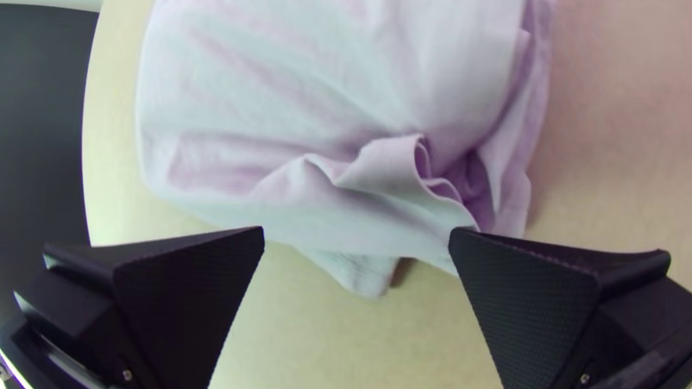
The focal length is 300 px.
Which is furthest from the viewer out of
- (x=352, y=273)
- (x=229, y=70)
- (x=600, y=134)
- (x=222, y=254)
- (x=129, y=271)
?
(x=352, y=273)

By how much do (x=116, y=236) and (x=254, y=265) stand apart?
45.9 cm

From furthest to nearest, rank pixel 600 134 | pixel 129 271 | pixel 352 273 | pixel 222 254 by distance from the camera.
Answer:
pixel 352 273
pixel 600 134
pixel 222 254
pixel 129 271

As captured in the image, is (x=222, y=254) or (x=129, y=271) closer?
(x=129, y=271)

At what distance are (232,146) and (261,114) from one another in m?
0.027

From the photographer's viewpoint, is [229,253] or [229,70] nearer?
[229,253]

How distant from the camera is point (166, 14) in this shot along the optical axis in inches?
6.34

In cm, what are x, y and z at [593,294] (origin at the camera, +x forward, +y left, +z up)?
(3.9, -4.5, -2.1)

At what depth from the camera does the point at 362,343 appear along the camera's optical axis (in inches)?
7.61

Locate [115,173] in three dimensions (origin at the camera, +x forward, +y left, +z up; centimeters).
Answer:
(34.5, 34.6, 1.9)

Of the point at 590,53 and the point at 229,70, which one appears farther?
the point at 229,70

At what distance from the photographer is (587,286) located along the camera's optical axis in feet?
0.132

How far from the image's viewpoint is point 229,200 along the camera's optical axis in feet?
0.535

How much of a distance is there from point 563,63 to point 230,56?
0.180 meters

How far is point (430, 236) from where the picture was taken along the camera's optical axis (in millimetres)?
135

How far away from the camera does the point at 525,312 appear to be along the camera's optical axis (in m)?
0.061

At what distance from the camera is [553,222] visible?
0.126 metres

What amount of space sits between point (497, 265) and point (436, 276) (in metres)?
0.090

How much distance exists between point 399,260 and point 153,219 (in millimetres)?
289

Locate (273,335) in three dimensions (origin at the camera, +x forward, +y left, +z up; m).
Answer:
(0.235, 0.063, -0.126)

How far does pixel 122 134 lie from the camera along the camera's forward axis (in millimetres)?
313

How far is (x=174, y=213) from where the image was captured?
26.8 centimetres

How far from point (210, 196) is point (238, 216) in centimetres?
2.5
